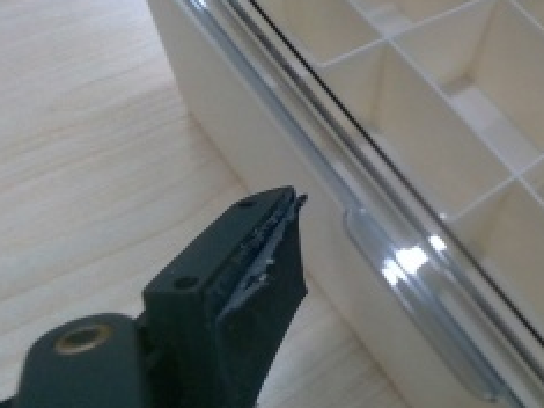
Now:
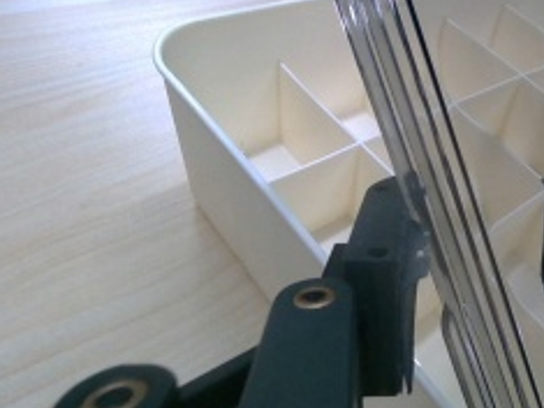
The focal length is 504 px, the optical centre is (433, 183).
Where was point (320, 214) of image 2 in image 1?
hidden
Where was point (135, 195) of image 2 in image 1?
[114, 98]
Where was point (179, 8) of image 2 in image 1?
out of view
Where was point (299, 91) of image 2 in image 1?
out of view
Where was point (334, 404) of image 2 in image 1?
on the gripper
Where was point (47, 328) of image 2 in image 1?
[16, 257]
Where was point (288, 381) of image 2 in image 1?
on the gripper
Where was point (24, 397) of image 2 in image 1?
out of view
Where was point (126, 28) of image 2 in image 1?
out of view
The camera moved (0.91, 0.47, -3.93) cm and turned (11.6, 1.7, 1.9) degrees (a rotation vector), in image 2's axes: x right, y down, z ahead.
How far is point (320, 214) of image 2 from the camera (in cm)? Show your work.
Match in image 1: hidden, so can't triangulate
Depth ≈ 22.5 cm
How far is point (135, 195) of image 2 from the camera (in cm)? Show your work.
Match in image 1: (114, 98)
Lens distortion: small
Without the rotation = (114, 98) rotated by (-11.6, -1.7, -1.9) degrees = (95, 211)
Parallax in x = 95 - 135 = -40 px
Pixels from centre = 95 - 433 = -338 px
Depth = (focal length * move right - pixels from centre * move ahead) / parallax = (504 * 0.91 - (-338) * (-3.93)) / (-40) = (458.64 - 1328.34) / (-40) = -869.7 / (-40) = 21.7 cm
